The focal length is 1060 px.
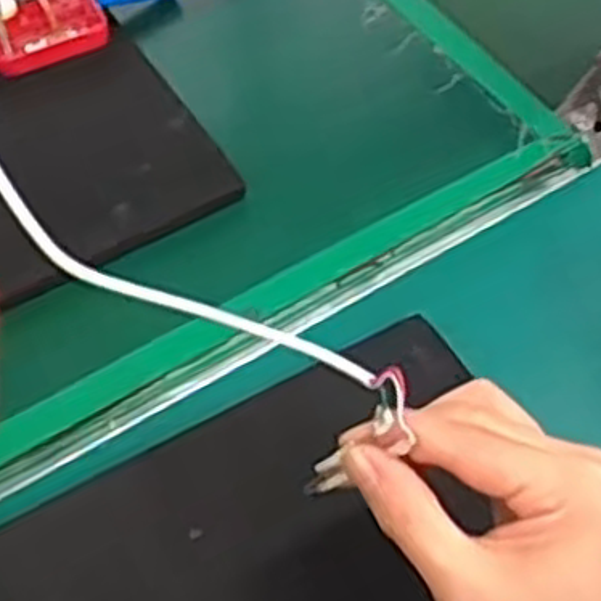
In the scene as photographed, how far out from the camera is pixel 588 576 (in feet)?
1.014

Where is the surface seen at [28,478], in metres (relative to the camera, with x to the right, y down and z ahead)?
(-0.113, 0.074, 0.448)

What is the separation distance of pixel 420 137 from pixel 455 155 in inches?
0.86

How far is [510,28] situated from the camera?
23.67 inches

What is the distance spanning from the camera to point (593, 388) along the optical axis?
20.49 inches

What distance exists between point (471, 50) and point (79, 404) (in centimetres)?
28.4

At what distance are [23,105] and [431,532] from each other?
1.101 ft

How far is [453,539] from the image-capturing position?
0.317 meters

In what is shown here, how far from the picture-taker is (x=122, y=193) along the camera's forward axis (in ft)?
1.672

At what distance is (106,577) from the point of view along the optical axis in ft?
1.380

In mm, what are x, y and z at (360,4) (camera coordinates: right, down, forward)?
(35, -171, 604)

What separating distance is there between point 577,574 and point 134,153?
311mm

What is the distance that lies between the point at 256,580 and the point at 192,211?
17.8 cm

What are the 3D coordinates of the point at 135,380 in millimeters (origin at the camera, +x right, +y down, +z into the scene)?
(-72, 35, 469)

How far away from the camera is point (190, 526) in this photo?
42.9 centimetres

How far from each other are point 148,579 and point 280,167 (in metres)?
0.248

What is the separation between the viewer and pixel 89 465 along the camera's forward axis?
0.447 meters

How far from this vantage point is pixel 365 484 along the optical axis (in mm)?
329
